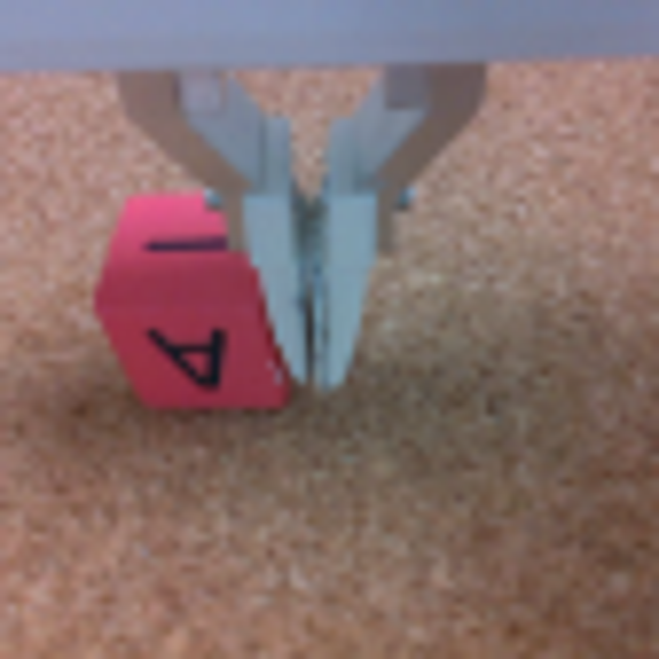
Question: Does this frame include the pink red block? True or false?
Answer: true

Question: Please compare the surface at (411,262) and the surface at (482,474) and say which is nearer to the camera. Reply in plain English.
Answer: The closer one is the surface at (482,474).

